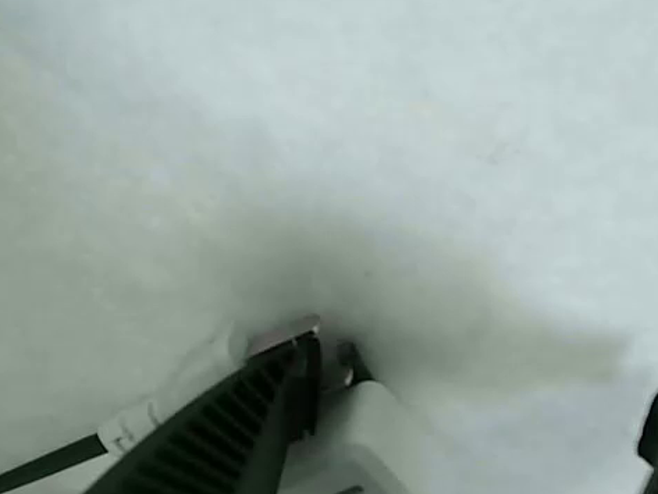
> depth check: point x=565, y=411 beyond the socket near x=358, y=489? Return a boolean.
true
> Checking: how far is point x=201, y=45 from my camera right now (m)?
0.115 meters
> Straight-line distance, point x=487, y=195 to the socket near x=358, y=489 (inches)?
2.5 inches
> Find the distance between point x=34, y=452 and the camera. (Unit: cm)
17.6 centimeters
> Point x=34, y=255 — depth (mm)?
139 millimeters
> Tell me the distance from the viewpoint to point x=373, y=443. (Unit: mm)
121 millimeters
